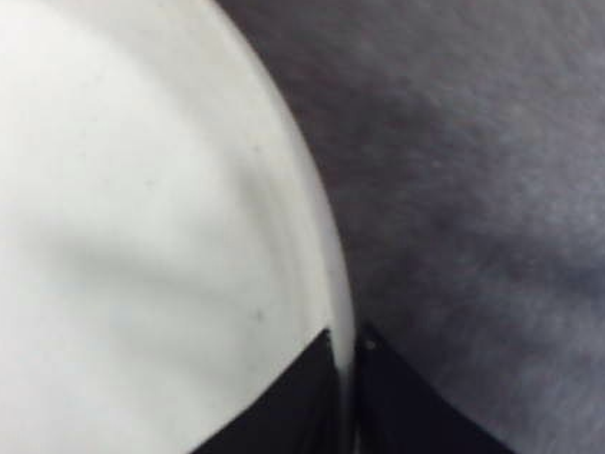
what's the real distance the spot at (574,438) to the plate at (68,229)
Straight line: 0.135 metres.
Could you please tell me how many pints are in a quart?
Two pints.
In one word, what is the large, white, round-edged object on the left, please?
Plate
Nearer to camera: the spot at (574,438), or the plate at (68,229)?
It's the spot at (574,438).
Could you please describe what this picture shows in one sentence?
A blurry close-up shows part of a round, white, plate-like object on a dark, soft-looking surface, with dark gripper tips at the bottom edge.
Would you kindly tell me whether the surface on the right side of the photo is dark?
Yes, it is dark.
